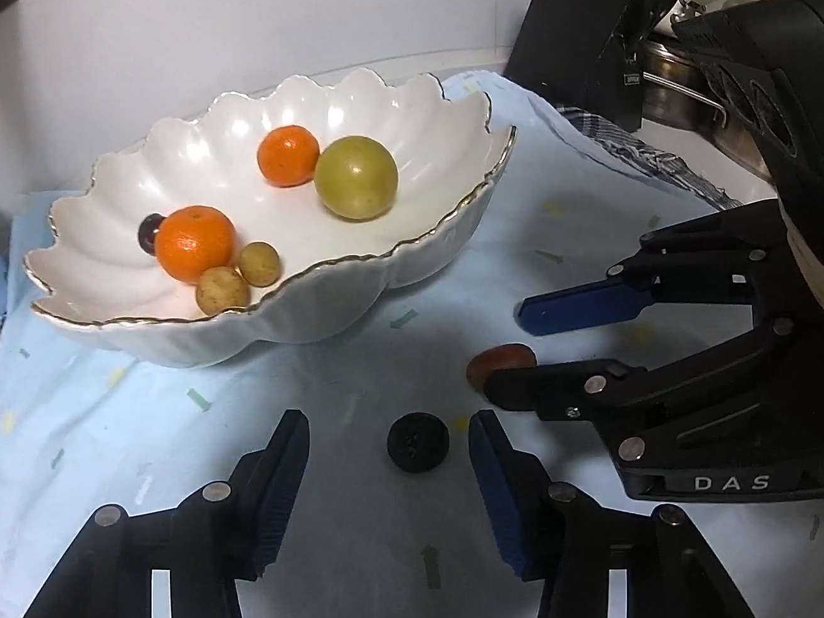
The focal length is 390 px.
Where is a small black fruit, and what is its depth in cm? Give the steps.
Position in the image: (418, 441)
Opposite edges: (386, 443), (449, 443)
Span in pixels = 449 - 386 = 63 px
Actual span ≈ 2.2 cm
Depth = focal length * actual span / span in pixels = 390 * 2.2 / 63 = 13.6 cm
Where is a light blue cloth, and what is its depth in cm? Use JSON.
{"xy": [330, 553], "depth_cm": 11.5}
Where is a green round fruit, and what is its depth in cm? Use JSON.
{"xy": [355, 178], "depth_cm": 19.9}
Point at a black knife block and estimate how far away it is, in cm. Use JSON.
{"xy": [589, 29], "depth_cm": 27.3}
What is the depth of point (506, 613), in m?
0.096
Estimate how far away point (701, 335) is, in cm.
15.8
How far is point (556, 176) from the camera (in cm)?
26.6
